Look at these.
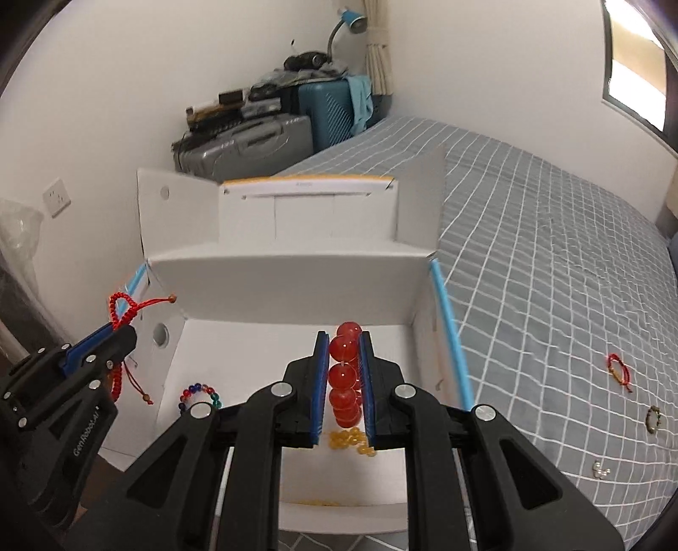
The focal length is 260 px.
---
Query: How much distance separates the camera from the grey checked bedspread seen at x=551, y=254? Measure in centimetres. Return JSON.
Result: {"estimate_cm": 46}
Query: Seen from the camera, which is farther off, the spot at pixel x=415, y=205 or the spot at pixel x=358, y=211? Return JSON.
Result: {"estimate": "spot at pixel x=358, y=211"}
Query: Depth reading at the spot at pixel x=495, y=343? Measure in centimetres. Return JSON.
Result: {"estimate_cm": 31}
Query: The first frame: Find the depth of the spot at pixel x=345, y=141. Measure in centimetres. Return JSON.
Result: {"estimate_cm": 91}
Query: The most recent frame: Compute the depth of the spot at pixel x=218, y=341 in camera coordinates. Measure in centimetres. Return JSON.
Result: {"estimate_cm": 32}
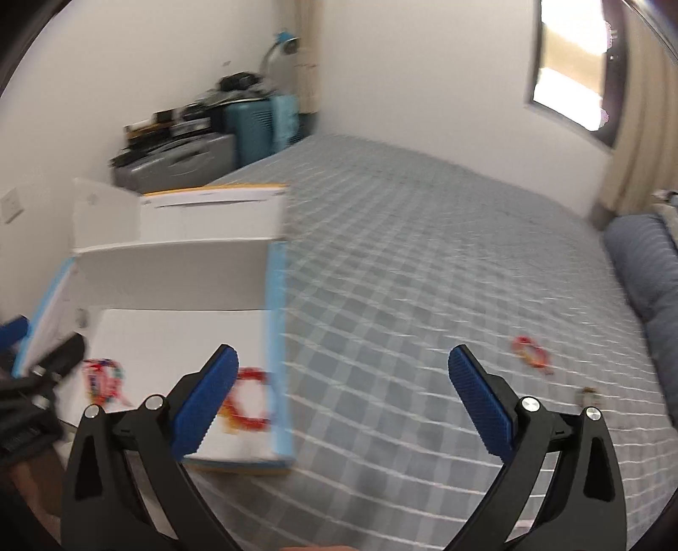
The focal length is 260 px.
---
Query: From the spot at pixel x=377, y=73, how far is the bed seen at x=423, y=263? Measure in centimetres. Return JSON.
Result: {"estimate_cm": 100}
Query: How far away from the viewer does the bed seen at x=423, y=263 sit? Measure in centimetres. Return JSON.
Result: {"estimate_cm": 52}
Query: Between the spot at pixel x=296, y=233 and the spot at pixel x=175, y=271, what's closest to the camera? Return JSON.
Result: {"estimate": "spot at pixel x=175, y=271"}
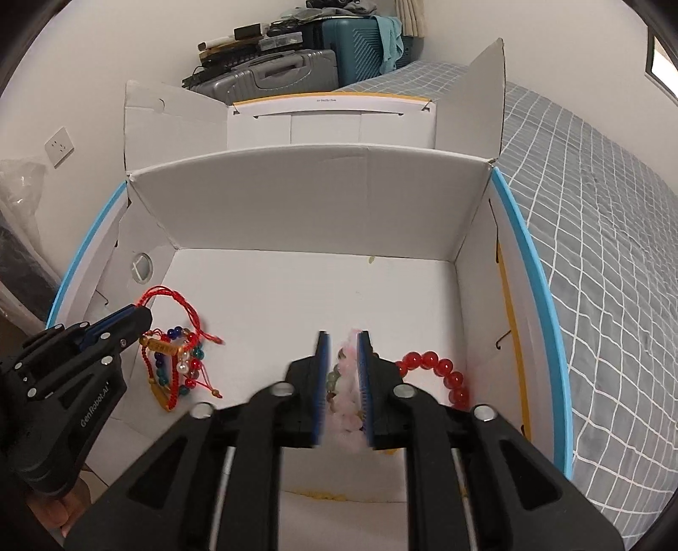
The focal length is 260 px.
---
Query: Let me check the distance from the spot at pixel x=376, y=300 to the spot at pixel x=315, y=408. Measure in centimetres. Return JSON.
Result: {"estimate_cm": 17}
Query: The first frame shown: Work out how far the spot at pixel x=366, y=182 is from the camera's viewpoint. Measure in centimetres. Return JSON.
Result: {"estimate_cm": 46}
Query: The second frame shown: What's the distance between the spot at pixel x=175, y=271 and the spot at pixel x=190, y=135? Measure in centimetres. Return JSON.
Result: {"estimate_cm": 75}
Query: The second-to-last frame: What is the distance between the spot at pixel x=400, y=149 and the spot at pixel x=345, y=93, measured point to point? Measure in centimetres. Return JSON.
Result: {"estimate_cm": 40}
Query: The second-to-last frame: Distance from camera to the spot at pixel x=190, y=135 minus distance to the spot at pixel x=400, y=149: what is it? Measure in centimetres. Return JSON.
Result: {"estimate_cm": -34}
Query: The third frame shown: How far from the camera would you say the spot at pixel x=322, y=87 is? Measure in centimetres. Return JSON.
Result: {"estimate_cm": 67}
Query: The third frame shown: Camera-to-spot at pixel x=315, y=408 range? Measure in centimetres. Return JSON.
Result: {"estimate_cm": 7}
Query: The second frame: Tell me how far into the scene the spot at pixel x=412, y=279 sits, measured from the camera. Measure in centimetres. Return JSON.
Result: {"estimate_cm": 47}
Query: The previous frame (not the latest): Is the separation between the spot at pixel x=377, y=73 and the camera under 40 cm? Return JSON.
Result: {"estimate": false}
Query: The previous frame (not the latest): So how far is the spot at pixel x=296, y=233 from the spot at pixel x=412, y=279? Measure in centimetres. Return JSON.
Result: {"estimate_cm": 26}
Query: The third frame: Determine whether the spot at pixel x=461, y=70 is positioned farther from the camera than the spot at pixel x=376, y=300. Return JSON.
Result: {"estimate": true}
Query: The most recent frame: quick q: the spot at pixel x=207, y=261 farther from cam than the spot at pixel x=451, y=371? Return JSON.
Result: {"estimate": true}
